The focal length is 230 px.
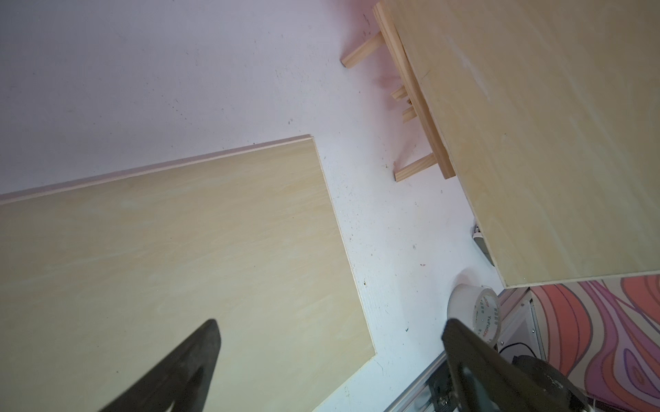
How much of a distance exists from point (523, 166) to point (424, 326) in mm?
277

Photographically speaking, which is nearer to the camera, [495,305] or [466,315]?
[466,315]

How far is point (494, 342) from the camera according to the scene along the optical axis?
0.411 m

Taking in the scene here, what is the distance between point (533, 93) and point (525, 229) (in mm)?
130

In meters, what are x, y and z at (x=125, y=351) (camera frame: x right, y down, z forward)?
(-0.177, 0.120, 0.198)

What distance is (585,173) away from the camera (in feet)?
0.706

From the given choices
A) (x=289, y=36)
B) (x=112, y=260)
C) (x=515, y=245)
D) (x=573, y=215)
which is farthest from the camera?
(x=289, y=36)

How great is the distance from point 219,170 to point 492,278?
1.867 ft

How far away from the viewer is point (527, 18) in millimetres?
216

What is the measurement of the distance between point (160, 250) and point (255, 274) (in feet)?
0.303

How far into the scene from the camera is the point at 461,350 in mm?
83

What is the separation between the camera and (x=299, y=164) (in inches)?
11.60

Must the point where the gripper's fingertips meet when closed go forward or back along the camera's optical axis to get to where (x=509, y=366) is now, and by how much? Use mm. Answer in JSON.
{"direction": "back", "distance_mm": 28}

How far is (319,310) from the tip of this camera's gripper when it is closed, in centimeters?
21.2

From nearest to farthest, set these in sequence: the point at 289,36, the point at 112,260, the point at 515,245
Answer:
the point at 112,260 → the point at 515,245 → the point at 289,36

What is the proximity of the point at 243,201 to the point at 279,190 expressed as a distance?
1.70 inches

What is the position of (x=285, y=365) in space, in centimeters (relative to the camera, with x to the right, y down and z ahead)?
(-5.2, 17.6, 26.6)

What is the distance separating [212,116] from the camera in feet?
0.824

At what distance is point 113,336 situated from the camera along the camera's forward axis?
19.5 cm

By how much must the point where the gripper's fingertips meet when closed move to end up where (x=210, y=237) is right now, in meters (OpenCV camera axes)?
(-0.124, -0.017, 0.142)

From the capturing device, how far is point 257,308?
25.5 cm

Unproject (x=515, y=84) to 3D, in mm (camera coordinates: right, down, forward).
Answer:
(184, -111, 230)

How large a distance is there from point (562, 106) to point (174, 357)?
0.329 metres

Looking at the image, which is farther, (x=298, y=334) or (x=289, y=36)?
(x=289, y=36)

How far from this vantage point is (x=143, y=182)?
214mm

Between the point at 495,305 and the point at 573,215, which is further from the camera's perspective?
the point at 495,305

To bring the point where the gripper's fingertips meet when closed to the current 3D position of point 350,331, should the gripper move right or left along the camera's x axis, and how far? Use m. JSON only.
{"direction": "right", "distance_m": 0.026}
